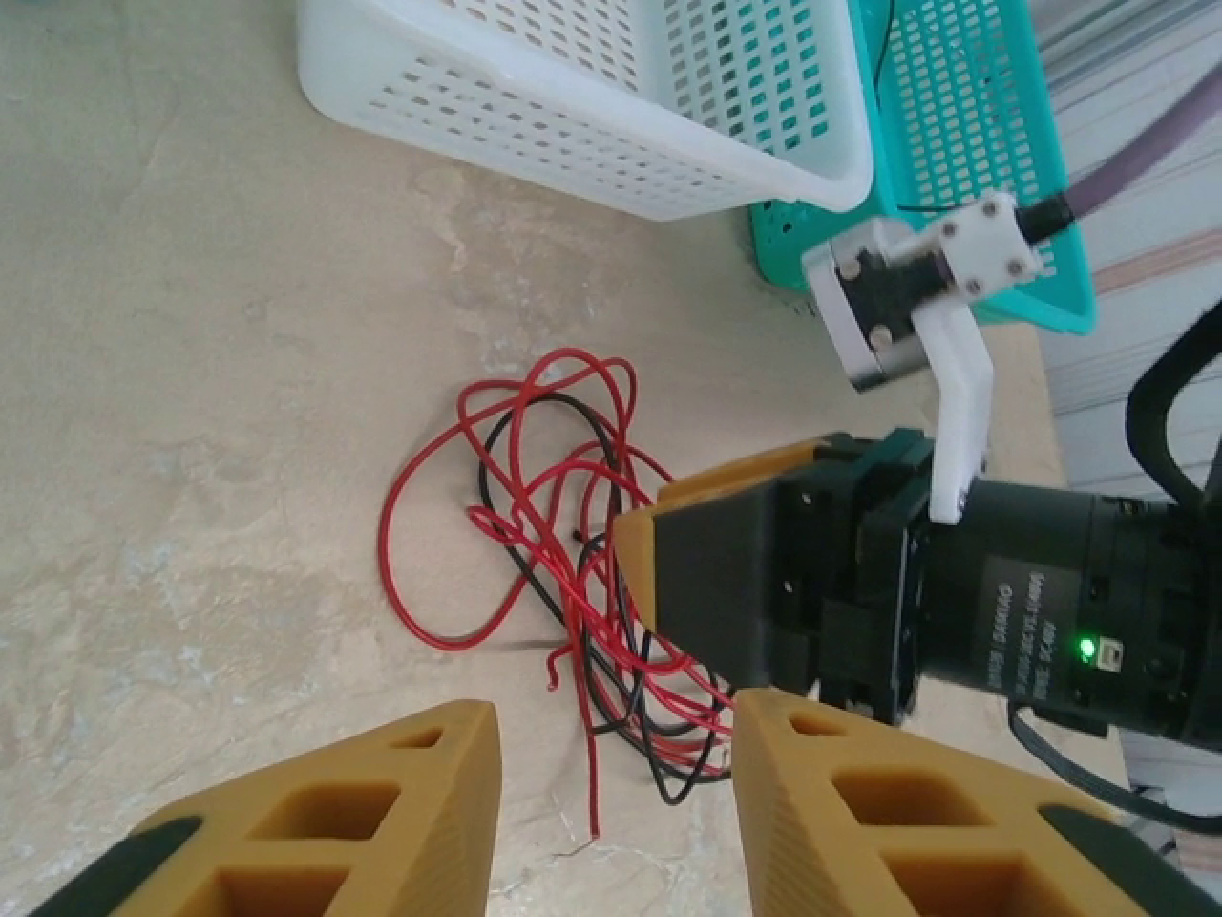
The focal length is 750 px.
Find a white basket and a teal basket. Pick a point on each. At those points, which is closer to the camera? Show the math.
White basket: pixel (659, 109), depth ≈ 25.4 cm
Teal basket: pixel (961, 109), depth ≈ 56.4 cm
Compare the depths: 25.4 < 56.4
Answer: white basket
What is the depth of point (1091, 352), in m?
0.734
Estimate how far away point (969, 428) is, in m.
0.177
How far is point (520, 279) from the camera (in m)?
0.336
